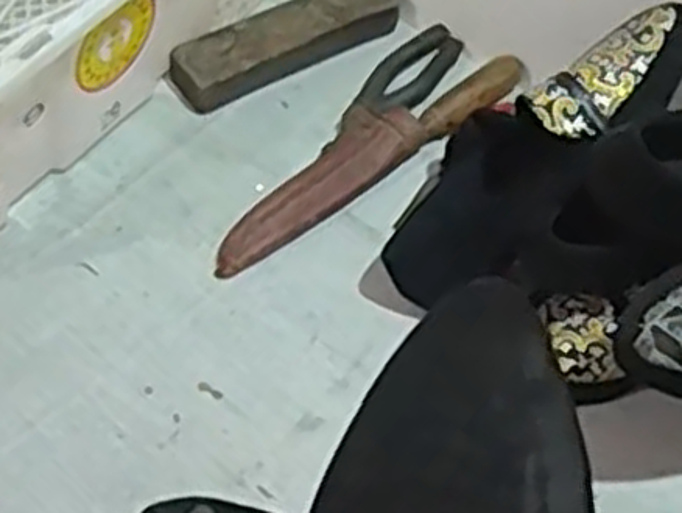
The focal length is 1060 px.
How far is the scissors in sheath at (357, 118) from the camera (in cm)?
81.5
